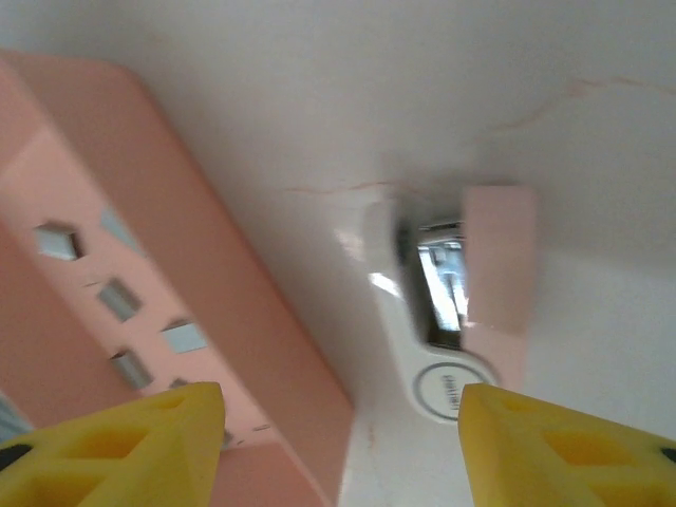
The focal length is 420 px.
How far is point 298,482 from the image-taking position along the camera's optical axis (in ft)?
0.571

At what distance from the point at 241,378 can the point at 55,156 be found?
0.374 feet

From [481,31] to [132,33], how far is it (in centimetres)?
10.4

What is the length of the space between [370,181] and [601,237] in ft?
0.210

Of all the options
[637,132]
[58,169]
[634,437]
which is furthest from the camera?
[58,169]

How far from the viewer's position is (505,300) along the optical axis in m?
0.102

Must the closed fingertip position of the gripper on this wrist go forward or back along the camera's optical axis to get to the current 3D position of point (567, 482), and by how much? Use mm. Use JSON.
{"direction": "back", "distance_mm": 38}

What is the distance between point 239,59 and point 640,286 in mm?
129

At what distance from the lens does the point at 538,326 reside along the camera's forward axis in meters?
0.126

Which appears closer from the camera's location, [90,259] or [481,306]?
[481,306]

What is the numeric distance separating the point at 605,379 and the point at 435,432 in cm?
6.2

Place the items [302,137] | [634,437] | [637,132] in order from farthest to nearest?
[302,137] > [637,132] > [634,437]

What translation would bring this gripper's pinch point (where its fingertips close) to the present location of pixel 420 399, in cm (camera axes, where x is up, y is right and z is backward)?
(-0.9, 2.4, -2.8)

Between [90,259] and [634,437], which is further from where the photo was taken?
[90,259]

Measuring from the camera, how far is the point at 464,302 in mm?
108

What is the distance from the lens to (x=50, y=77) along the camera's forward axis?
0.105 meters

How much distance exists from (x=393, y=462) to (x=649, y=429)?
0.092 meters

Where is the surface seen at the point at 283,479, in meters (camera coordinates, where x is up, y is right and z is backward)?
(-0.099, -0.023, -0.180)

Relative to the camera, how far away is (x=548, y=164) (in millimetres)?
105

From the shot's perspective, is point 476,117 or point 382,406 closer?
point 476,117

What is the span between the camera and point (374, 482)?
0.602 ft

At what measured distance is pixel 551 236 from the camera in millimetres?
113

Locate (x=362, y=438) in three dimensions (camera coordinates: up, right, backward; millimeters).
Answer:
(-77, 11, -173)

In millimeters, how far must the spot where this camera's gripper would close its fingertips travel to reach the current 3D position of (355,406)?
77

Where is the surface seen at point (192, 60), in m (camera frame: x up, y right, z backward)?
(0.059, -0.044, -0.126)

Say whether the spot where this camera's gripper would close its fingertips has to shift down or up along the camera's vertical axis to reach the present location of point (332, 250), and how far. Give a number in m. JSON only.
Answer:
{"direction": "up", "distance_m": 0.035}

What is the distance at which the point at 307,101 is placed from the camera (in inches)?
4.70
